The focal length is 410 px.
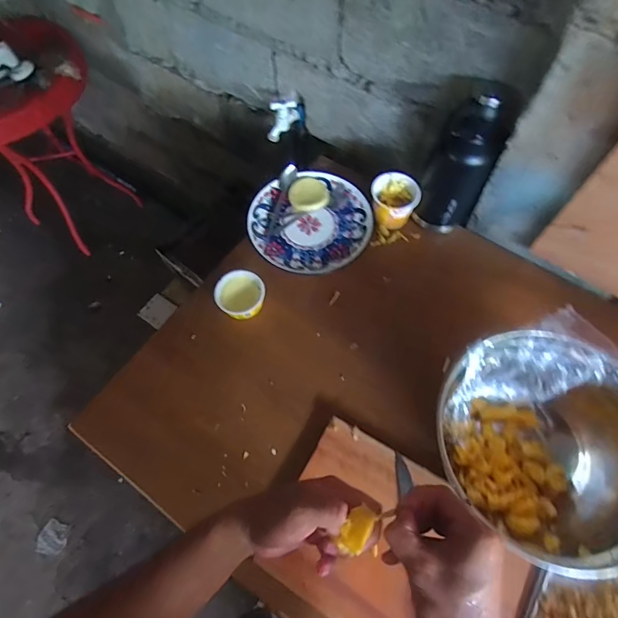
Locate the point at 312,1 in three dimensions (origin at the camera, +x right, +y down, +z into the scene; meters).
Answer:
(0.007, -0.617, 0.814)

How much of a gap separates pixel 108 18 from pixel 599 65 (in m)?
1.405

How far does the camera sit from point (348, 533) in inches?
13.73

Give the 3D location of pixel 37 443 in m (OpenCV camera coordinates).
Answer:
(-1.084, 0.538, 1.618)

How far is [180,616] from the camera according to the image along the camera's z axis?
35.6 cm

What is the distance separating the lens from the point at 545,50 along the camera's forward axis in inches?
24.35

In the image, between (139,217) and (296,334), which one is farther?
(139,217)

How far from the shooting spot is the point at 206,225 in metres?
1.437

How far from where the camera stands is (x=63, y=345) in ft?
5.462

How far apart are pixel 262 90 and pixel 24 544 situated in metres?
1.702

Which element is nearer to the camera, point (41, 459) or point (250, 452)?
point (250, 452)

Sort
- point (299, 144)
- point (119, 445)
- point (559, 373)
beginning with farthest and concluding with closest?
1. point (299, 144)
2. point (119, 445)
3. point (559, 373)

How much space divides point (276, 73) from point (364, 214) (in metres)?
0.445

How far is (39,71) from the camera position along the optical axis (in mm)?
1326

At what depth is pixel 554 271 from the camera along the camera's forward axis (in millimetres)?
860

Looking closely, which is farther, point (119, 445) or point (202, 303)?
point (202, 303)

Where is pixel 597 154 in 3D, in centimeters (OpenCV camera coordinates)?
(44.2, -23.7, 62.1)

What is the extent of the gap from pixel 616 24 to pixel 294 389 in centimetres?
69.2

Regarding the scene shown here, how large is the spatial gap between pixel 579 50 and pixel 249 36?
749mm

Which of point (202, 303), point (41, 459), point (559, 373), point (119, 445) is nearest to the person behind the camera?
point (559, 373)

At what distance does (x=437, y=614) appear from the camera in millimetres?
310

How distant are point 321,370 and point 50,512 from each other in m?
1.312

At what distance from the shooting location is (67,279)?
1.792 m
